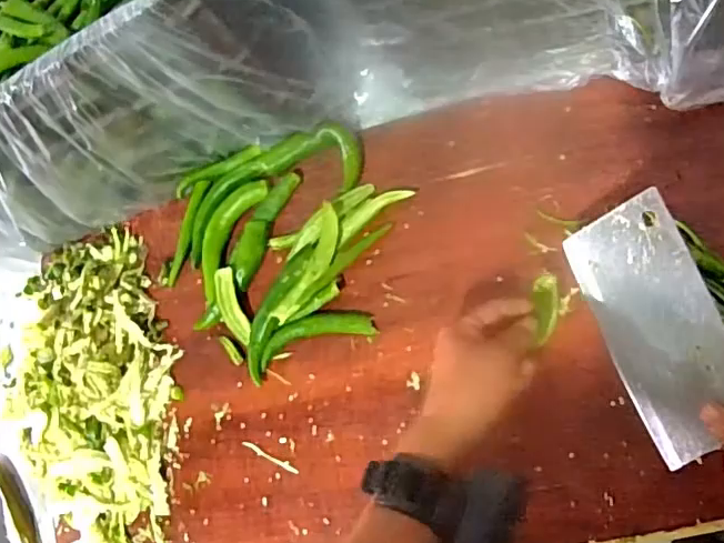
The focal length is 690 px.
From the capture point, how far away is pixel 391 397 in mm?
562

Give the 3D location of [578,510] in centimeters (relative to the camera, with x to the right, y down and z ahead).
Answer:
(15.9, 17.9, 47.2)

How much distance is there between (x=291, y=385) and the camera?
0.594 meters

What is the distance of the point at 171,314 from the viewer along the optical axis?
67.6cm

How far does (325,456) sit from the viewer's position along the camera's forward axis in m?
0.568

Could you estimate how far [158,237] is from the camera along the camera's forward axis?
0.698 meters

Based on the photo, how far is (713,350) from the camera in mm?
394

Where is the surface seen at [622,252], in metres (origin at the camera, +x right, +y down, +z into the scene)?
(0.173, -0.015, 0.434)

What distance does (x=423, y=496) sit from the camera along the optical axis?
39.8 cm

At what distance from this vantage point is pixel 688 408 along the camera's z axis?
0.408 meters

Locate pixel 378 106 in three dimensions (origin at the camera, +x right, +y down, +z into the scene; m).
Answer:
(0.011, -0.157, 0.640)

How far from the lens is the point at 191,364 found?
64.6 cm
